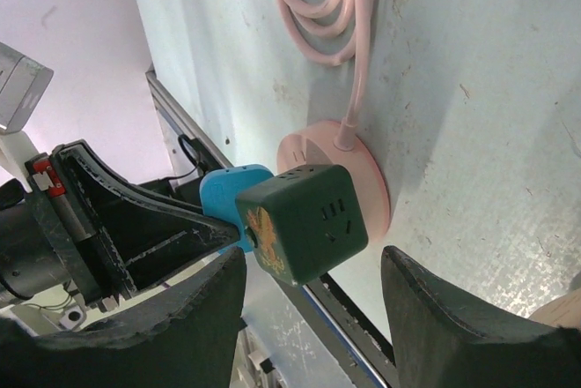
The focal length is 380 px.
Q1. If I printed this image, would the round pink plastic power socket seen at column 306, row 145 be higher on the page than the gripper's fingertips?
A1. Yep.

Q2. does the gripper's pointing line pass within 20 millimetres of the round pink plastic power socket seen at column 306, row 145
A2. nope

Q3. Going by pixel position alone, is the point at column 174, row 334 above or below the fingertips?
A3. In the camera image, the point at column 174, row 334 is below the fingertips.

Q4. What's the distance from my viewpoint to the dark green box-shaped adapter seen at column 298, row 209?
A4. 207 millimetres, roughly.

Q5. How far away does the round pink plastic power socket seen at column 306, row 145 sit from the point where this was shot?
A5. Its depth is about 257 millimetres.

